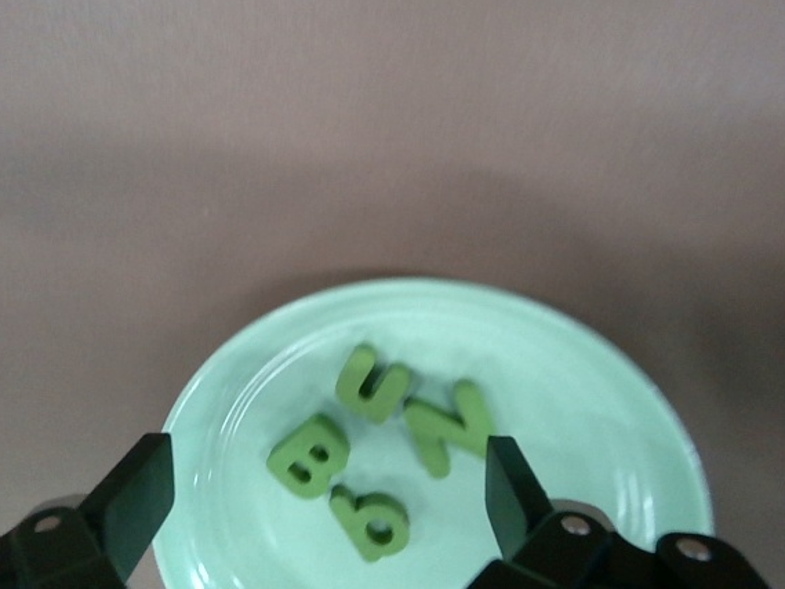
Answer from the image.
**In a selfie-style mirrored version of this photo, is the plate near <602, 440> on the right side?
[A] no
[B] yes**
[A] no

**The plate near <602, 440> should sit in the middle of the final image. Adding canvas is not allowed, only trimming: which side, right or left?
[A] right
[B] left**
[B] left

